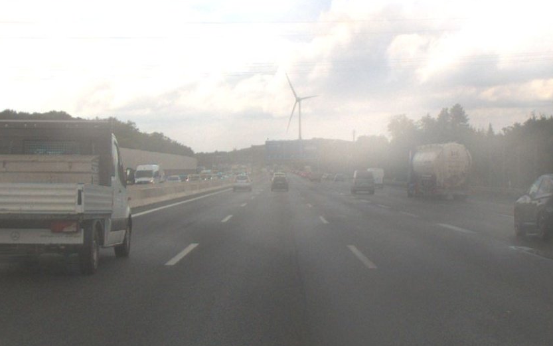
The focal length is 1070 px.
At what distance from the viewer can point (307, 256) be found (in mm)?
21344

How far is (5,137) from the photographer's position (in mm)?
16299

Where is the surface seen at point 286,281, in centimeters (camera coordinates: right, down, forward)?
(16, 156, 1615)

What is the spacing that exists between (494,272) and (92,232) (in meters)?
6.66

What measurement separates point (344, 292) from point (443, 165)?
190ft

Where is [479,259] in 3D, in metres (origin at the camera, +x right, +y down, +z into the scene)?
(3.89, 1.59, 20.39)

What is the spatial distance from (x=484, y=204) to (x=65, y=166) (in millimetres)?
56524

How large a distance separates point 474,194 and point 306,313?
6053cm

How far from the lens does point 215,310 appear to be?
41.1 feet

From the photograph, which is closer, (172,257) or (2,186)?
(2,186)

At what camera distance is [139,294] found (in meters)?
14.1

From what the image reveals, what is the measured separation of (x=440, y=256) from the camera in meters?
21.5

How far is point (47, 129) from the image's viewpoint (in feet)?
53.4

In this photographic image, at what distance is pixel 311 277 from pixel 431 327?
556 cm

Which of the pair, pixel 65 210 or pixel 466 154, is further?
pixel 466 154

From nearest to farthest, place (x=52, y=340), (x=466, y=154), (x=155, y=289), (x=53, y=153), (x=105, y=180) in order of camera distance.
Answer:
(x=52, y=340) < (x=155, y=289) < (x=53, y=153) < (x=105, y=180) < (x=466, y=154)

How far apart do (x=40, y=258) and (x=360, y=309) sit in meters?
4.20

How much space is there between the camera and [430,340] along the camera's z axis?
10.4 m

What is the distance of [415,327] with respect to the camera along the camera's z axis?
1127cm

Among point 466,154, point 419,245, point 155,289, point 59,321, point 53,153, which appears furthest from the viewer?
point 466,154

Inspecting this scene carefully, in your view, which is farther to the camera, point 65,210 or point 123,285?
point 123,285

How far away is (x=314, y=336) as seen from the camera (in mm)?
10507

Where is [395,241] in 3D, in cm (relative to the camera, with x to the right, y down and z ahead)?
(296, 162, 2646)
